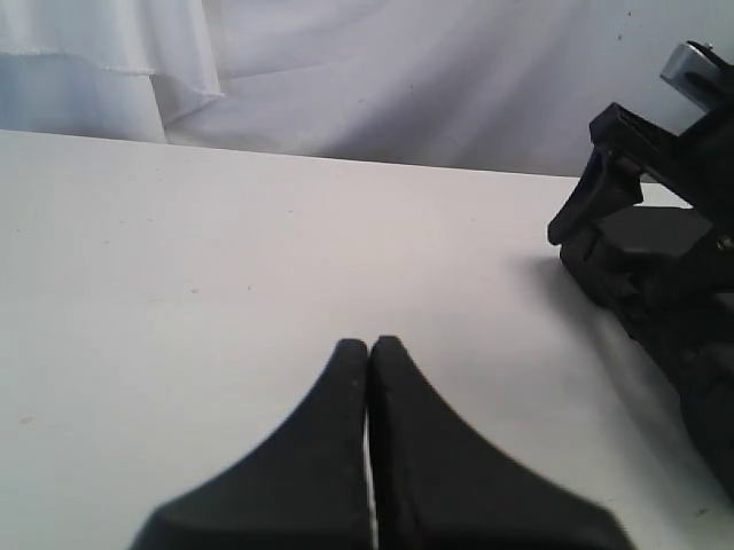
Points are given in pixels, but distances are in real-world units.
- Straight-line distance, the spot at <660, 198> to the spot at <588, 65>?
- around 27.4 cm
- Check if the spot at <114, 241> is closer to camera than the spot at <588, 65>. Write 1 for yes and 0 for no.
- 1
- From the camera's point of view, is the spot at <660, 198> or the spot at <115, 360> farther away?
- the spot at <660, 198>
- Quick one: depth of the spot at <641, 494>?
- around 32.0 cm
- Compared with the spot at <661, 448>, is the spot at <563, 47> closer to the camera? Write 1 for yes and 0 for no.
- 0
- how far apart the spot at <641, 494> and the spot at <114, 241>
- around 45.5 cm
